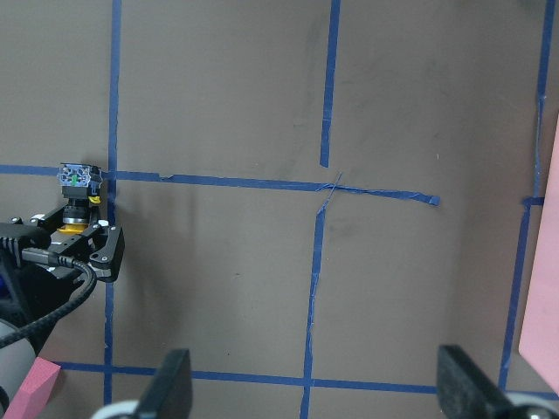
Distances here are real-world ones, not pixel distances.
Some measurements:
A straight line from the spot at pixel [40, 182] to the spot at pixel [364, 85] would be 388 mm long.
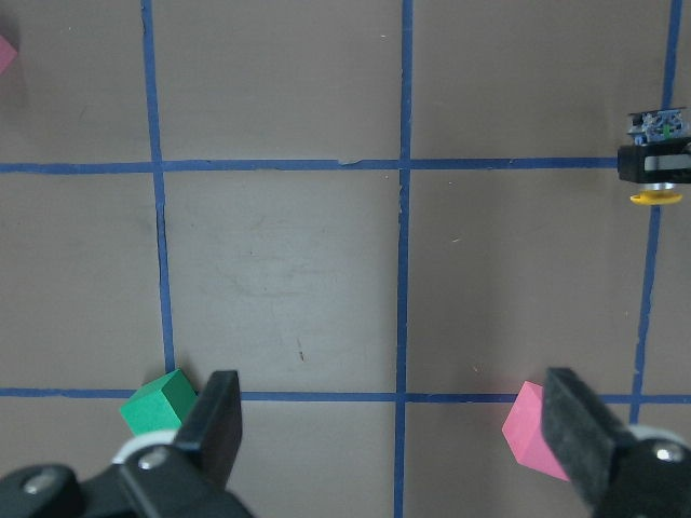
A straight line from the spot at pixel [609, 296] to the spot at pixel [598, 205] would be 90 mm long.
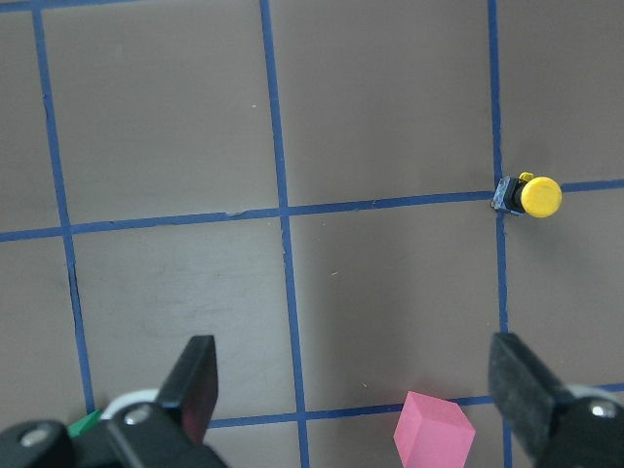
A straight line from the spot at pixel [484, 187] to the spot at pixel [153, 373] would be 425 mm long.
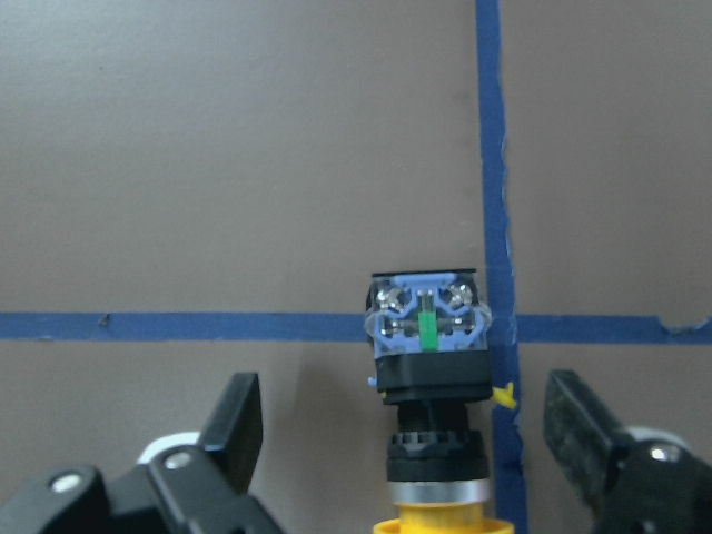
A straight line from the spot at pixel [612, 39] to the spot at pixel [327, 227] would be 138 mm long.
